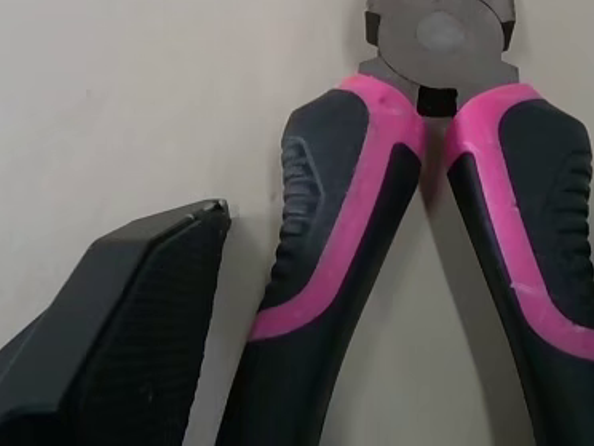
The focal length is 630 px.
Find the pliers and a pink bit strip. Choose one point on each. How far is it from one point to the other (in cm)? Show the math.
Pliers: at (441, 13), depth ≈ 10.8 cm
Pink bit strip: at (473, 133), depth ≈ 9.1 cm
Gap across the image ≈ 2.2 cm
Depth gap = 10.8 − 9.1 = 1.7 cm
Distance = √(gap across the image² + depth gap²) = √(2.2² + 1.7²) = 2.8 cm
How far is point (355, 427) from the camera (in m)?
0.09
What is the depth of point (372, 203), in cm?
8.5
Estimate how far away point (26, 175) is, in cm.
10.4
